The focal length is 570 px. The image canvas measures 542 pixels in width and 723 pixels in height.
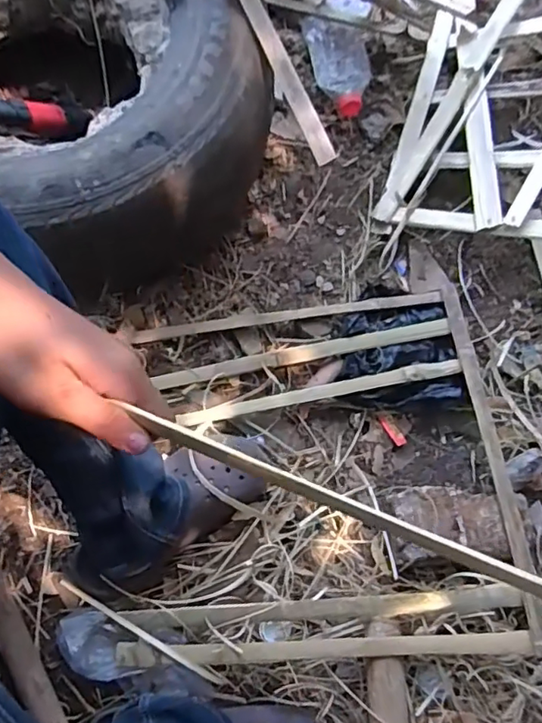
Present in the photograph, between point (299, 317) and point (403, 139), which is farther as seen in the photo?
point (403, 139)

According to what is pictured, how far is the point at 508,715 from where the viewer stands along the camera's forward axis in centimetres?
60.8

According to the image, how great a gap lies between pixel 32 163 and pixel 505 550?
71.2 centimetres

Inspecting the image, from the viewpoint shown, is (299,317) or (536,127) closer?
(299,317)

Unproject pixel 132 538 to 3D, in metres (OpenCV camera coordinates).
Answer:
(-0.156, 0.207, 0.607)

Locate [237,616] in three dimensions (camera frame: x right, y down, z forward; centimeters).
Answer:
(-4.0, 30.6, 61.8)

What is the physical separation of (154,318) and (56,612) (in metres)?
0.42

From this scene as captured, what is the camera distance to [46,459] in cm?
58.8

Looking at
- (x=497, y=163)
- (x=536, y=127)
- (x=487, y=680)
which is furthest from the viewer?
(x=536, y=127)

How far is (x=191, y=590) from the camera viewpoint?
674mm

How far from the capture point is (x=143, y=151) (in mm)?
701

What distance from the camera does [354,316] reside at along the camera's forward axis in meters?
0.83

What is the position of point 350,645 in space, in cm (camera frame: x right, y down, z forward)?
(9.2, 33.5, 60.6)

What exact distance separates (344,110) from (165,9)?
28.4cm

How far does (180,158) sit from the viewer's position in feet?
2.32

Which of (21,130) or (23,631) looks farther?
(21,130)

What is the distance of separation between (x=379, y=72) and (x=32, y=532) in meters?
0.92

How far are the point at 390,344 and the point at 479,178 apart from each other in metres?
0.27

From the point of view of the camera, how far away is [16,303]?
29.8cm

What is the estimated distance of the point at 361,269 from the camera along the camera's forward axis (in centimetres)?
88.3

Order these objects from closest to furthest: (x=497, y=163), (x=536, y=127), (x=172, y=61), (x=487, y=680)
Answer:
(x=487, y=680)
(x=172, y=61)
(x=497, y=163)
(x=536, y=127)

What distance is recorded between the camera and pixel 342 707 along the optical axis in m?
0.61

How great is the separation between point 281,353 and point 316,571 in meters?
0.30
